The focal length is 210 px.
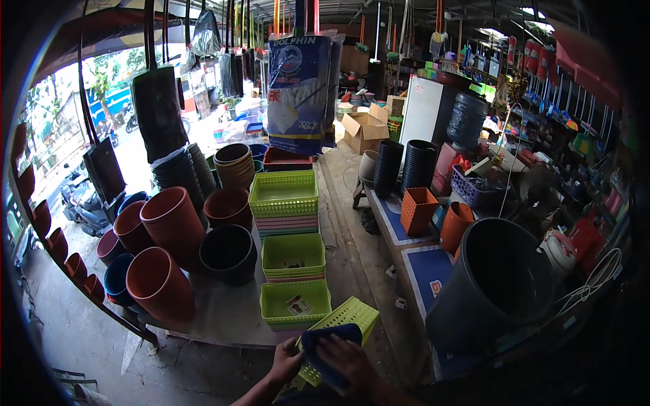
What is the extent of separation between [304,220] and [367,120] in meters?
3.28

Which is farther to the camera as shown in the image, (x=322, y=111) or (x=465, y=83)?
(x=465, y=83)

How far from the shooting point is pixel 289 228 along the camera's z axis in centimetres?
89.2

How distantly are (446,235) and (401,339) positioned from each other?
2.684ft

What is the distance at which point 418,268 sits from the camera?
46.52 inches

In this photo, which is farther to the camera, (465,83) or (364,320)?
(465,83)

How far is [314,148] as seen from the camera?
51.6 centimetres

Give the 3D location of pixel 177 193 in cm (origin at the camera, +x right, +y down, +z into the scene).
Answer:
(-75.8, -5.9, 86.2)

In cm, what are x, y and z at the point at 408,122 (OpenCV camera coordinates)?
(78.0, -78.6, 175.6)

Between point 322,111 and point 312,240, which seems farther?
point 312,240

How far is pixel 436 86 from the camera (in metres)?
1.26

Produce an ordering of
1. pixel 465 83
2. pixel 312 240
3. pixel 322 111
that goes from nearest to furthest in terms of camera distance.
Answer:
pixel 322 111 → pixel 312 240 → pixel 465 83

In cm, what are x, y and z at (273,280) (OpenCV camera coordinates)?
(-22.0, 31.3, 81.8)

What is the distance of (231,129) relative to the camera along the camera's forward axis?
251.1 centimetres

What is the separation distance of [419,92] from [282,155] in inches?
52.89

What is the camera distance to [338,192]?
8.675 ft

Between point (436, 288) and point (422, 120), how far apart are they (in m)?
1.37

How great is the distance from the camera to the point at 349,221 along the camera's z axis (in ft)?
7.33

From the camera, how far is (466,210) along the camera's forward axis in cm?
108.5

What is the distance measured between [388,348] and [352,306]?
1.05 m

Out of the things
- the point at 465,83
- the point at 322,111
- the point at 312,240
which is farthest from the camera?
the point at 465,83

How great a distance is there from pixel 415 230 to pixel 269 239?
3.166ft

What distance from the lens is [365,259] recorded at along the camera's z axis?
1.85 meters
